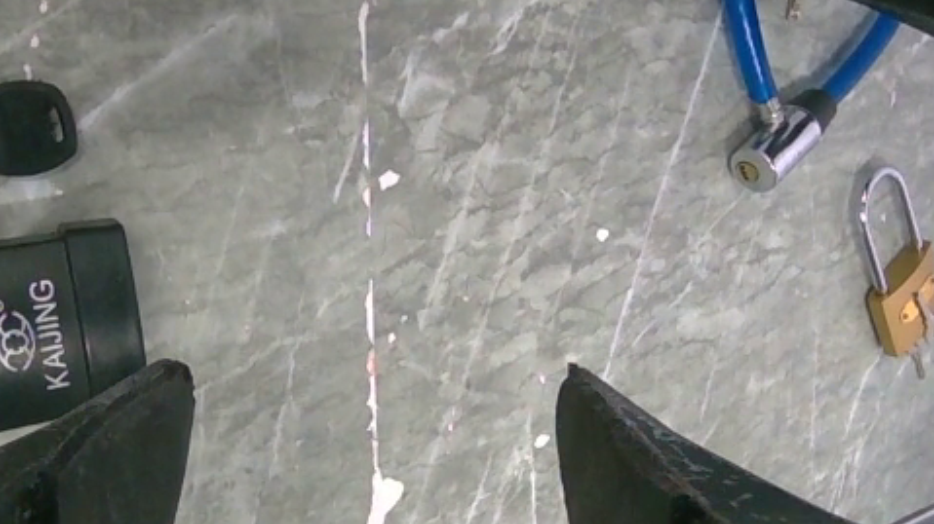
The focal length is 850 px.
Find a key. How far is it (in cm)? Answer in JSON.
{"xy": [10, 137], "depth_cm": 23.8}
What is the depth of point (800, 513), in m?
0.08
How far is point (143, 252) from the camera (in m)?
0.27
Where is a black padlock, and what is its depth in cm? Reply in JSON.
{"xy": [39, 295], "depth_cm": 23.0}
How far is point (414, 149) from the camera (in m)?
0.32
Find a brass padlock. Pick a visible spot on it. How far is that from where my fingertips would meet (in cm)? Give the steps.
Where the fingertips would meet: at (372, 379), depth ≈ 14.9 cm
Brass padlock: at (905, 295), depth ≈ 48.8 cm
Ahead = object depth - fingertip depth = 48.8 - 14.9 = 33.9 cm
Right of the fingertips ≈ 29.7 cm
Down from the fingertips ≈ -0.9 cm
Total distance = √(ahead² + right² + down²) = √(33.9² + 29.7² + (-0.9)²) = 45.1 cm
